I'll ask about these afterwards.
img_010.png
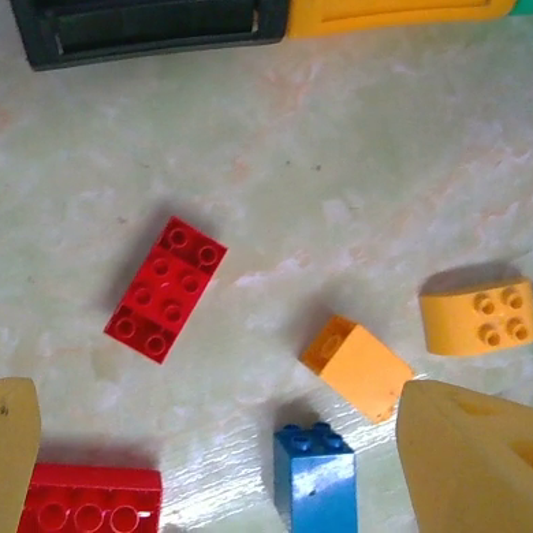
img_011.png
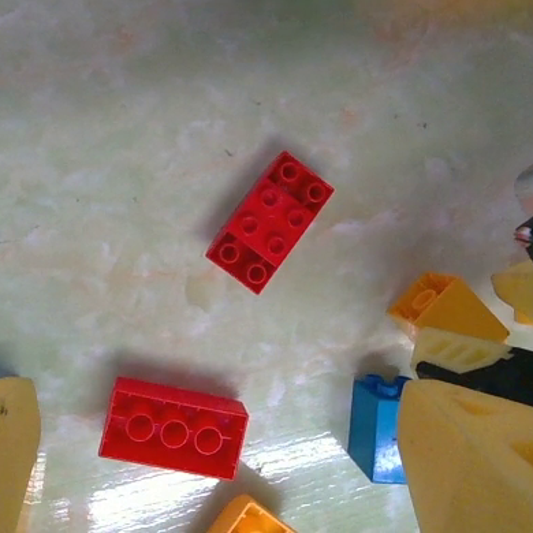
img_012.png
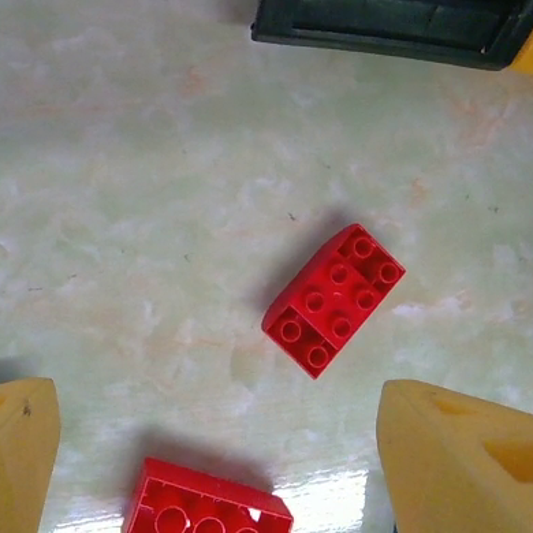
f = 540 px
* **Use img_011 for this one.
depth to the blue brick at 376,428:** 24.7 cm
